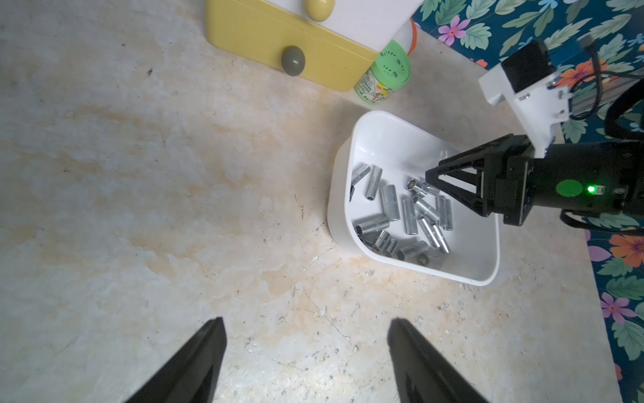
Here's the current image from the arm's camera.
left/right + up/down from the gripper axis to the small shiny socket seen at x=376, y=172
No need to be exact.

Right 9 centimetres / down 2 centimetres

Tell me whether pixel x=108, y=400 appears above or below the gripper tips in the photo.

Below

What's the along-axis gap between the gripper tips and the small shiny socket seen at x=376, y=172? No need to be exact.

24 centimetres

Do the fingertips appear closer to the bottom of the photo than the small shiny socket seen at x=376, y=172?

Yes

